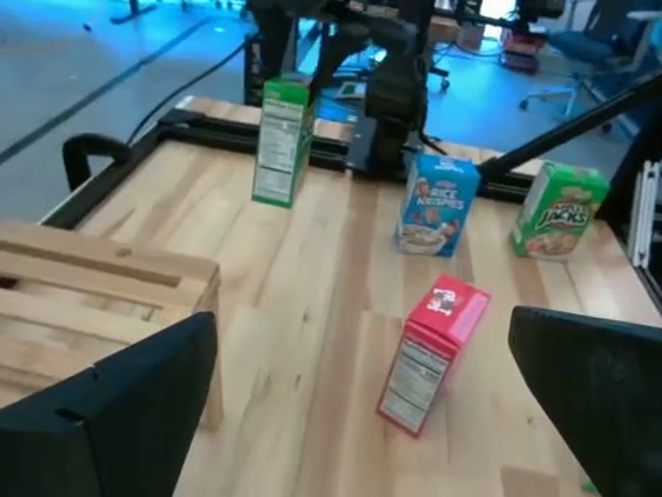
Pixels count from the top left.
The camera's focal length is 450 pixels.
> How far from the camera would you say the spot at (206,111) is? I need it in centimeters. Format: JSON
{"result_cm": 84.2}
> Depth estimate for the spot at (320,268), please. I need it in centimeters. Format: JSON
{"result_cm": 54.2}
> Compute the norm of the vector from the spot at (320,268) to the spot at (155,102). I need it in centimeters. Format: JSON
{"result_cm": 267.5}
